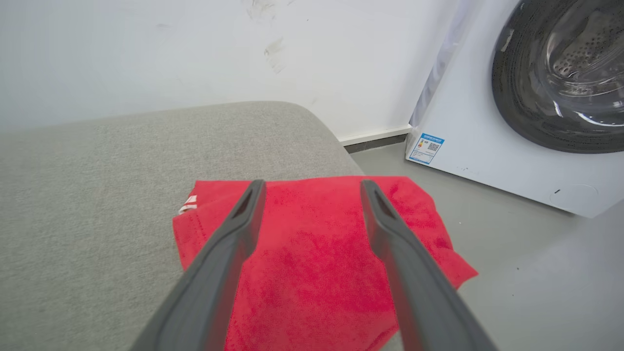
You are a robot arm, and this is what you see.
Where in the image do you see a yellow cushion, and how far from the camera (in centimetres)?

I'd need a view that shows the yellow cushion, and this one doesn't.

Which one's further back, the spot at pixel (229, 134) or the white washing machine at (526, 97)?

The white washing machine at (526, 97) is deeper.

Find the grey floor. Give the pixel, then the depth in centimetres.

(536, 273), 55.6 cm

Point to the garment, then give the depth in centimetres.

(316, 253), 17.2 cm

